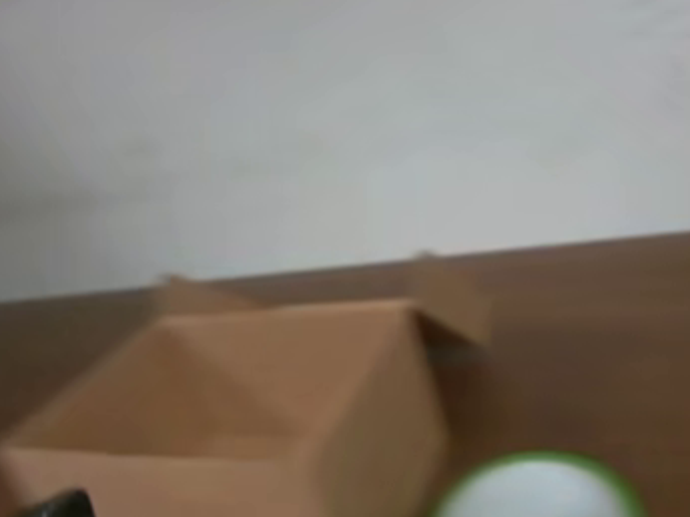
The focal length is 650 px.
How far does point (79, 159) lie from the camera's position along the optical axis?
802 millimetres

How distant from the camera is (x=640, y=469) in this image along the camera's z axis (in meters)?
0.33

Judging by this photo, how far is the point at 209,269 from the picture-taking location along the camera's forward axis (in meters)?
0.81

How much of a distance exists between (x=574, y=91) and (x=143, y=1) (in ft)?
1.41

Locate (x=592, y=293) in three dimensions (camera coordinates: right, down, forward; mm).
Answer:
(201, 28, 508)

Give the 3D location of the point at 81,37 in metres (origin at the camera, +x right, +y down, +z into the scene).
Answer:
(-0.272, -0.231, 0.724)

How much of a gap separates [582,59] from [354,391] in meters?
0.38

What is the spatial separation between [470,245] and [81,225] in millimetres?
493

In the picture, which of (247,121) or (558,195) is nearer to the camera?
(558,195)

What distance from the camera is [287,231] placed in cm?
73.8

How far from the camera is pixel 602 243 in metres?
0.58

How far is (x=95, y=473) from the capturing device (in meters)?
0.33

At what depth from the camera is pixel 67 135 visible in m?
0.79

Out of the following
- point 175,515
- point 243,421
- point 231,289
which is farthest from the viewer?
point 231,289

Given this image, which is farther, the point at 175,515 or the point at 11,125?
the point at 11,125

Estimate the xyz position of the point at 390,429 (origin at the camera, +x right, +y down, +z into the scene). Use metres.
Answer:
(0.024, 0.091, 0.341)

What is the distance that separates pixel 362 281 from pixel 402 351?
1.008 ft

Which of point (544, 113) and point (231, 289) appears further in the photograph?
point (231, 289)

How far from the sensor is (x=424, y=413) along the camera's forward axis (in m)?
0.38

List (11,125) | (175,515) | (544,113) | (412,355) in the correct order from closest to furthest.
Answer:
(175,515) < (412,355) < (544,113) < (11,125)

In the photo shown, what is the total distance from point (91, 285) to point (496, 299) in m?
0.58

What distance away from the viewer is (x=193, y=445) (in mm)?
475

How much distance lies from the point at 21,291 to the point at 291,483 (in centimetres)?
80.4
